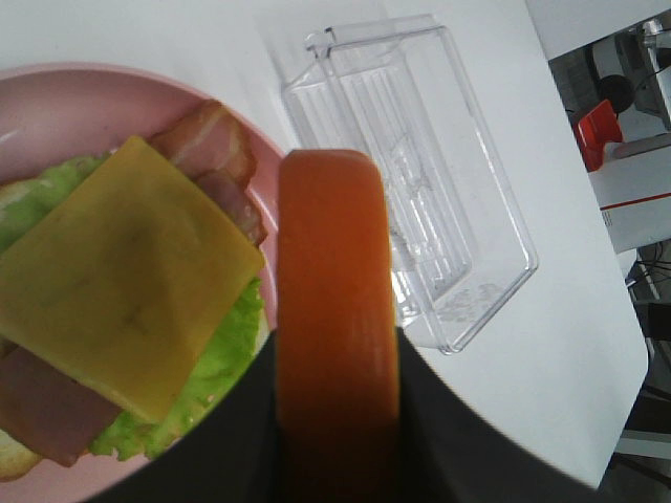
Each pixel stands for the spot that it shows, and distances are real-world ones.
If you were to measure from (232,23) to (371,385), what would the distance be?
26.7 cm

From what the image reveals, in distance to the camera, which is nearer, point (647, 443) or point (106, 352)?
point (106, 352)

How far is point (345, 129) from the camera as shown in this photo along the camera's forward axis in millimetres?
281

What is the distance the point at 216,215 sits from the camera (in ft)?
0.733

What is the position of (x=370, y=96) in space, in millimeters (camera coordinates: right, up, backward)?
(26, 93, -365)

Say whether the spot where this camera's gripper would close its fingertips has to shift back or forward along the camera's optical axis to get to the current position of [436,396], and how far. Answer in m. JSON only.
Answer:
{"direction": "back", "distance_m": 0.034}

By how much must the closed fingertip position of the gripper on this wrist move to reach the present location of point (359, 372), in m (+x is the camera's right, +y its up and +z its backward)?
(0.004, 0.010, 0.042)

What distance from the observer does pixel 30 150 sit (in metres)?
0.207

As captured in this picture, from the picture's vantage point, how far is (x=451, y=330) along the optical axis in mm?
317

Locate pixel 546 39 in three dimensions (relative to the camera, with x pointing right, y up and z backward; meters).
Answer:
(0.239, 0.213, -0.586)

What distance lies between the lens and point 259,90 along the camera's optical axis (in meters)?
0.301

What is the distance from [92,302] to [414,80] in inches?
11.79

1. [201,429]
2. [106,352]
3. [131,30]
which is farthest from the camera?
[131,30]

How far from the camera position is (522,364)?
1.436 feet

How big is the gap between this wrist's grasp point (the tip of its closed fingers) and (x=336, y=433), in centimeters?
4.3

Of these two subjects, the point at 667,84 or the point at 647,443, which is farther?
the point at 667,84

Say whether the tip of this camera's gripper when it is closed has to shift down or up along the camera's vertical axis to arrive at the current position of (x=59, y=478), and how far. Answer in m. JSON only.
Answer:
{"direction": "down", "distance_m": 0.060}

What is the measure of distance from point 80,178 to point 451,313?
240 millimetres

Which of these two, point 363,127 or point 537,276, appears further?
point 537,276

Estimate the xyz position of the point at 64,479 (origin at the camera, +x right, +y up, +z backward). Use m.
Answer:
(-0.100, -0.093, -0.193)

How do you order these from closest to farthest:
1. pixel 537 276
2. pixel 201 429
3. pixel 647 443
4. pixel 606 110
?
pixel 201 429
pixel 537 276
pixel 647 443
pixel 606 110

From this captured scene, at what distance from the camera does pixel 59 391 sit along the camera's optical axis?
17.3 centimetres

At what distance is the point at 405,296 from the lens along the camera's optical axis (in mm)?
303

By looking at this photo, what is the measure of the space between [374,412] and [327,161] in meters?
0.042

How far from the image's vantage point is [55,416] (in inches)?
6.77

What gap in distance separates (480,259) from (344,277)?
35.0 cm

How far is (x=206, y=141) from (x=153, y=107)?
28 millimetres
